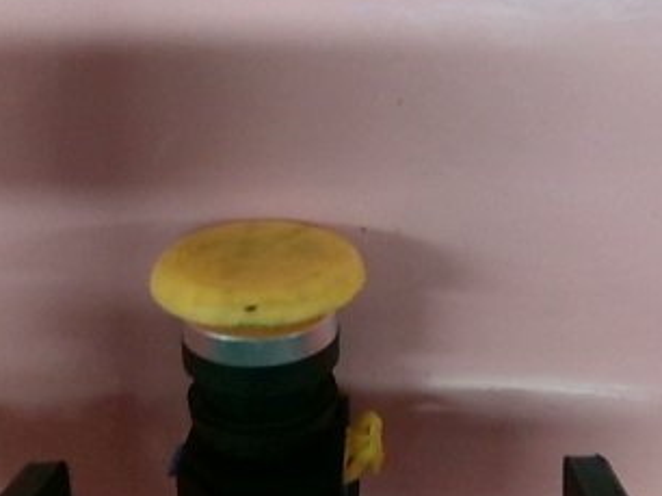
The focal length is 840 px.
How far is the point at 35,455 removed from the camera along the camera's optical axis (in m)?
0.197

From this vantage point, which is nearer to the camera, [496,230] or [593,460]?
[593,460]

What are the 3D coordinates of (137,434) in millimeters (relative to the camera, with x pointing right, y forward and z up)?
(-43, 194, -41)

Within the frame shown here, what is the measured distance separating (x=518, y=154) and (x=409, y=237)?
28 millimetres

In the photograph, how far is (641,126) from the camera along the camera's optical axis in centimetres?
16.4

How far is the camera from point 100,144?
0.572 ft

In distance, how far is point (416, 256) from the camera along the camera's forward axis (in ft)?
0.577

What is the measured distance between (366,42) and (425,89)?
0.049 ft

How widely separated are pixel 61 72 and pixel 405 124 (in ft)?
0.232

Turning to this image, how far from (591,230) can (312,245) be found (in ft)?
0.189

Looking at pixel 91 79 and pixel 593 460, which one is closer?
pixel 593 460

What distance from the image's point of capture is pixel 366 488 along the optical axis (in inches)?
7.61

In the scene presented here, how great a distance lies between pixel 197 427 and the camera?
0.540ft

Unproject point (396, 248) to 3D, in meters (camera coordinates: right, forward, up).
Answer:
(0.014, 0.176, 0.000)

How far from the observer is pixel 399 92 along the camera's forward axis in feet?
0.544

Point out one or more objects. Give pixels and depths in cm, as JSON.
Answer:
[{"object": "button", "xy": [256, 438], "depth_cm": 16.1}]

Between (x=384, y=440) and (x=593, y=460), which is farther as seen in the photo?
(x=384, y=440)

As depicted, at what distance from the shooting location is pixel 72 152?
17.5cm
